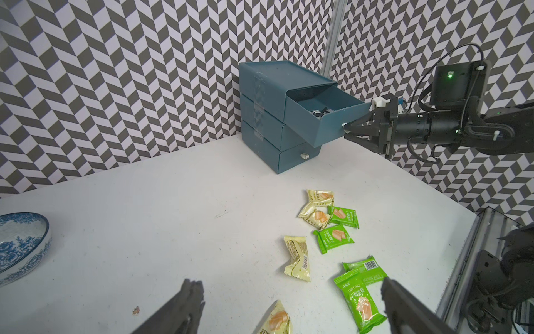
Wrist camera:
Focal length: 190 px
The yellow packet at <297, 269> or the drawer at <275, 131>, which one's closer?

The yellow packet is nearer the lens.

